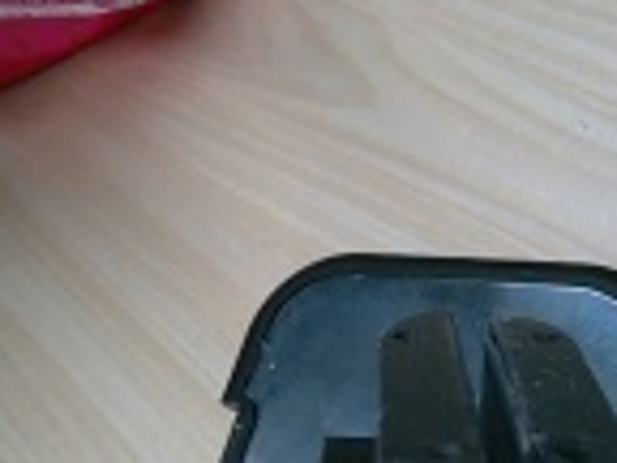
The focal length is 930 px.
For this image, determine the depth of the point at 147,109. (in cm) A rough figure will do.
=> Roughly 36cm
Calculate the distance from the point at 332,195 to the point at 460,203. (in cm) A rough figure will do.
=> Roughly 5cm
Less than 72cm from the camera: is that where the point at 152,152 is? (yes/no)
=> Yes
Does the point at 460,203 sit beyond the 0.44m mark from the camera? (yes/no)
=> No
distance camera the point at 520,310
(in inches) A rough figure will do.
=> Roughly 5in
